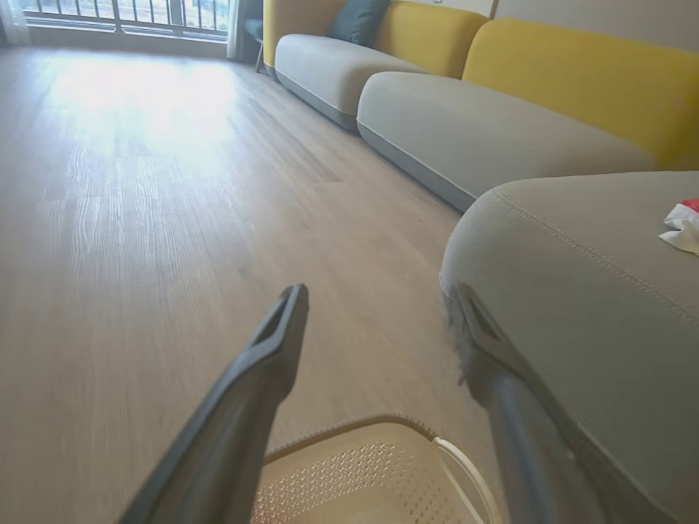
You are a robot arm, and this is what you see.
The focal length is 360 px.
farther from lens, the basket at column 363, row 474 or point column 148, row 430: point column 148, row 430
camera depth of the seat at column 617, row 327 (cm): 42
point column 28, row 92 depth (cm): 173
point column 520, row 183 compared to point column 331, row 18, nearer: point column 520, row 183
